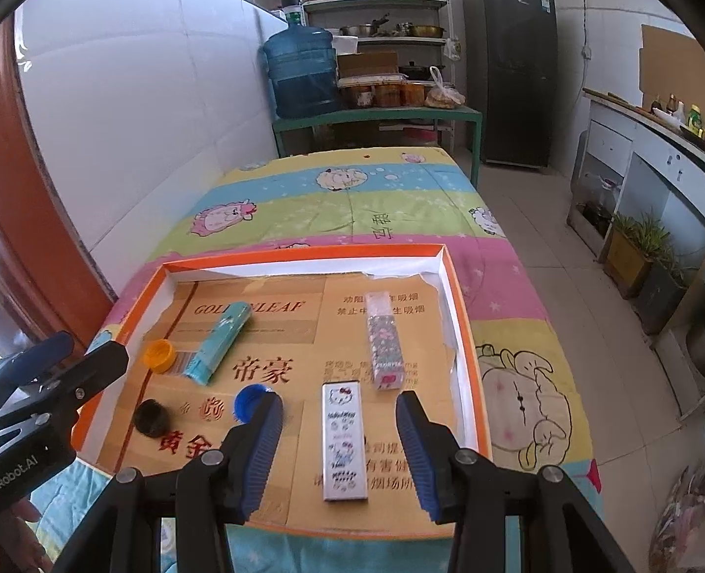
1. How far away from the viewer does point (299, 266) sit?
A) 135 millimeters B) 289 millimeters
B) 289 millimeters
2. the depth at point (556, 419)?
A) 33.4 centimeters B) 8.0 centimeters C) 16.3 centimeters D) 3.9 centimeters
C) 16.3 centimeters
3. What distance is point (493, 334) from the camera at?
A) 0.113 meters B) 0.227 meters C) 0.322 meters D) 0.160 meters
B) 0.227 meters
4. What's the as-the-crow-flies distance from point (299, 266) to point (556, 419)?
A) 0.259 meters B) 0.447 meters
A) 0.259 meters
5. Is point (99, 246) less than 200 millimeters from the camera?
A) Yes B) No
B) No
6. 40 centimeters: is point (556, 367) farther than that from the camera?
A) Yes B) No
B) No
